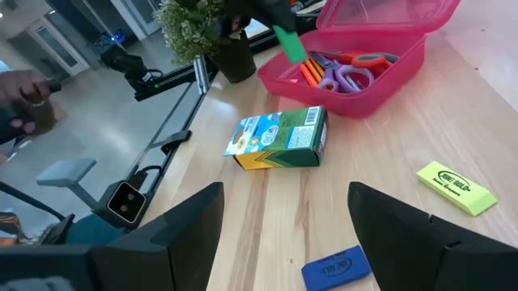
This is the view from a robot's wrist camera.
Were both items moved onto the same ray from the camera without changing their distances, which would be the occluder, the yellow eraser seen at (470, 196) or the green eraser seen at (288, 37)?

the yellow eraser

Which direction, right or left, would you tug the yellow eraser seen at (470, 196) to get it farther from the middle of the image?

right

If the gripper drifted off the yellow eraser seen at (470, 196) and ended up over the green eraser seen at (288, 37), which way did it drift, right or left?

left

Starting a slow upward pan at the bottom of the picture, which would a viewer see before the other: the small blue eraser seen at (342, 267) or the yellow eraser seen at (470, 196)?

the small blue eraser

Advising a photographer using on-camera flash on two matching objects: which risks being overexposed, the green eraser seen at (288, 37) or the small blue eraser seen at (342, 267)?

the small blue eraser

